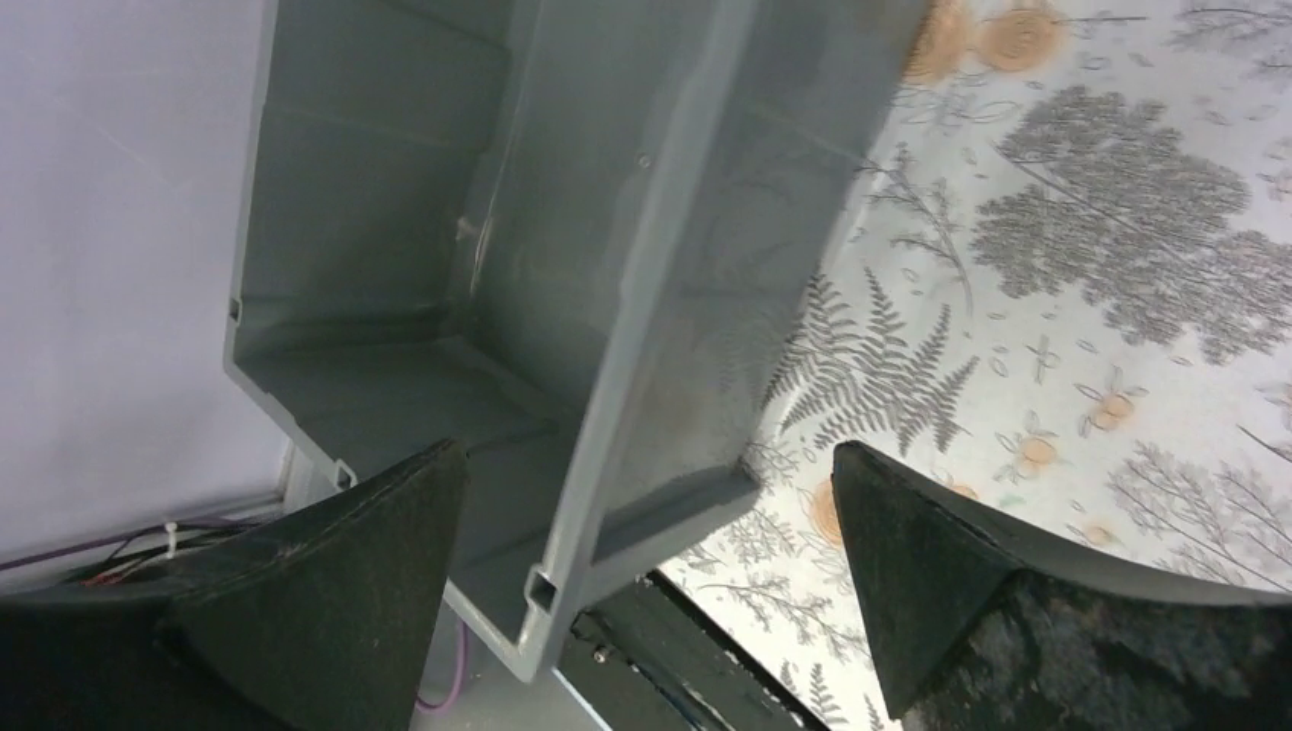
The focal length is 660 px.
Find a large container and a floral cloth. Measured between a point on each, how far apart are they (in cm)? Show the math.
Large container: pixel (553, 168), depth ≈ 45.2 cm
Floral cloth: pixel (1042, 341), depth ≈ 29.2 cm
Difference in the image plane ≈ 27.4 cm
Depth difference = 45.2 − 29.2 = 16.0 cm
Distance = √(difference in the image plane² + depth difference²) = √(27.4² + 16.0²) = 31.7 cm
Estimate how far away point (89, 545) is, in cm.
60.3
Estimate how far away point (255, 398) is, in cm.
37.5
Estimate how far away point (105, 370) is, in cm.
53.7
